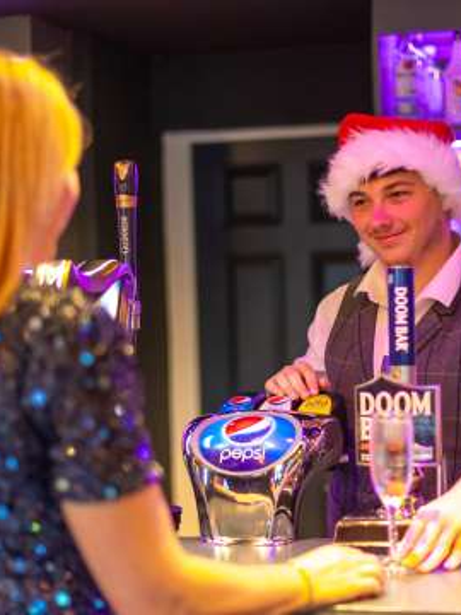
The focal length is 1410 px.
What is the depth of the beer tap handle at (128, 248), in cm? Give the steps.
Edge pixels: (125, 159), (128, 331)
True size ~ 29.3 cm
Size in pixels = sqrt((128 - 125)**2 + (331 - 159)**2) = 172 px
Depth = focal length * true size / size in pixels = 1410 * 29.3 / 172 = 240.2 cm
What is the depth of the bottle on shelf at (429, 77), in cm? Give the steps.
Edge pixels: (429, 44), (433, 119)
True size ~ 21.6 cm
Size in pixels = sqrt((433 - 429)**2 + (119 - 44)**2) = 75 px
Depth = focal length * true size / size in pixels = 1410 * 21.6 / 75 = 406.1 cm
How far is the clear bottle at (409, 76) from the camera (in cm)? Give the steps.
Edge pixels: (407, 36), (406, 117)
True size ~ 22.6 cm
Size in pixels = sqrt((407 - 406)**2 + (117 - 36)**2) = 81 px
Depth = focal length * true size / size in pixels = 1410 * 22.6 / 81 = 393.4 cm
